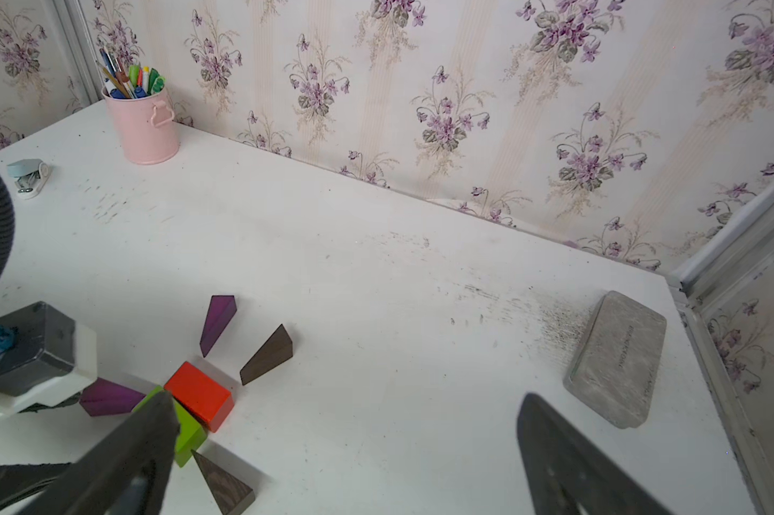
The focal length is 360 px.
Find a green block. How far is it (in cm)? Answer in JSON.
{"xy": [191, 439], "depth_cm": 32.1}
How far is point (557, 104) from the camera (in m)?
0.530
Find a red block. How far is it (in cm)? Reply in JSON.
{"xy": [205, 399], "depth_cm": 34.3}
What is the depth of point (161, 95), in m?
0.604
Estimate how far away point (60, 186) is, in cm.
58.4
